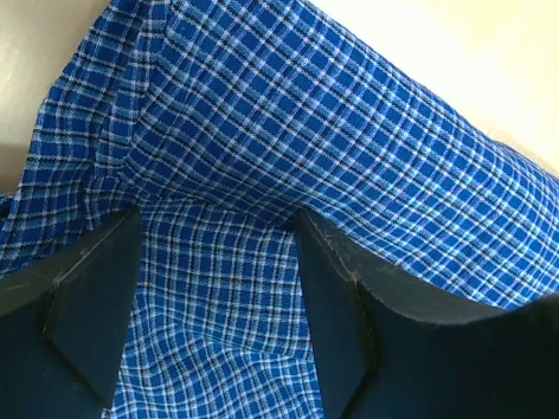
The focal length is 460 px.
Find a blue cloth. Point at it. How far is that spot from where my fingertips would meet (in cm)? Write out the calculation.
Where the fingertips would meet: pixel (217, 219), depth ≈ 14.9 cm
Blue cloth: pixel (212, 103), depth ≈ 13.4 cm
Forward = object depth − fingertip depth = 13.4 − 14.9 = -1.5 cm
Right of the fingertips ≈ -0.1 cm
Down from the fingertips ≈ -3.5 cm
Distance = √(forward² + right² + down²) = √((-1.5)² + (-0.1)² + (-3.5)²) = 3.8 cm
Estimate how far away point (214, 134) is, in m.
0.14
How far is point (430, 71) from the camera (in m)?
0.15
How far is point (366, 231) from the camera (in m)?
0.16
